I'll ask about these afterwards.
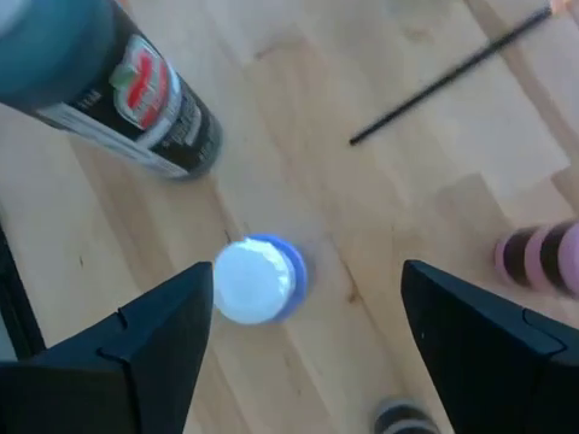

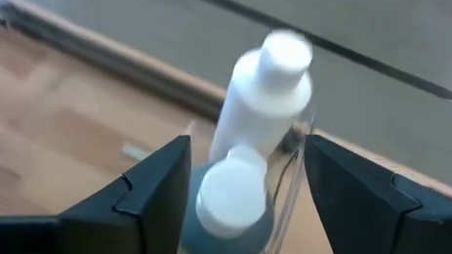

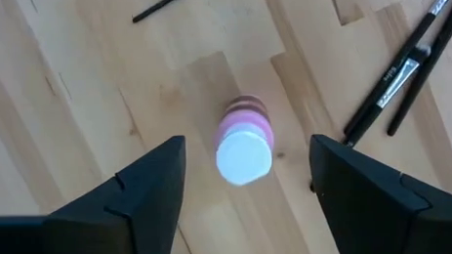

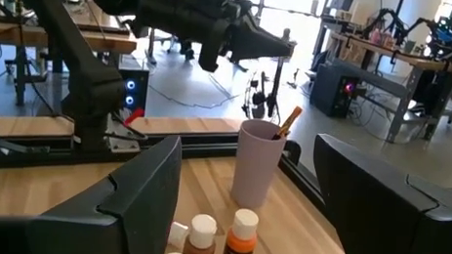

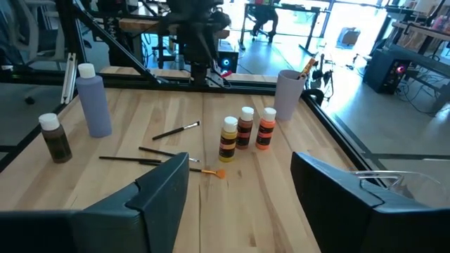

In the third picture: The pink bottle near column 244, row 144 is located forty millimetres from the end effector's fingertips.
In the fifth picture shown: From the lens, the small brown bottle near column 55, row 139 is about four hundred eighteen millimetres away.
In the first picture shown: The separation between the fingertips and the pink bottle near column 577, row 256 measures ninety-seven millimetres.
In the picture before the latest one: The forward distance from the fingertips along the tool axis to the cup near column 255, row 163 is three hundred thirty-four millimetres.
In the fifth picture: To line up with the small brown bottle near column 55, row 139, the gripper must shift left.
